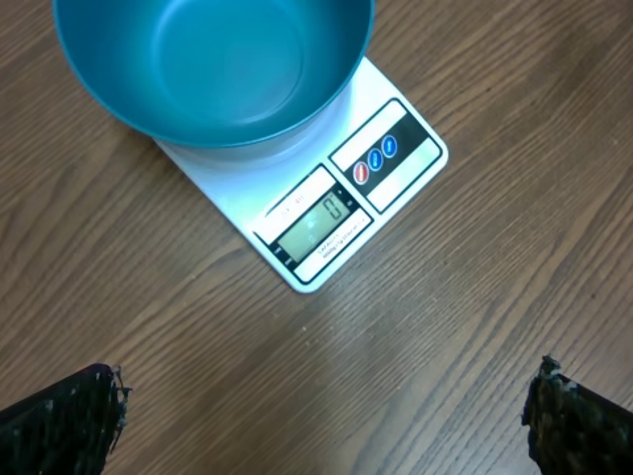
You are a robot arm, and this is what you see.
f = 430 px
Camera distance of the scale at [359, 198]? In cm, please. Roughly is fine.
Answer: 30
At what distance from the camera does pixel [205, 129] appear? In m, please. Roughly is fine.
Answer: 0.28
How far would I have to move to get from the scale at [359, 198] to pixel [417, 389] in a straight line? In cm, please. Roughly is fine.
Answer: 14
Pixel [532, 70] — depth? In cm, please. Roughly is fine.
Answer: 34
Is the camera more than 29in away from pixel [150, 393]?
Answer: No.
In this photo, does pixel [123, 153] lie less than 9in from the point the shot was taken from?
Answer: No.
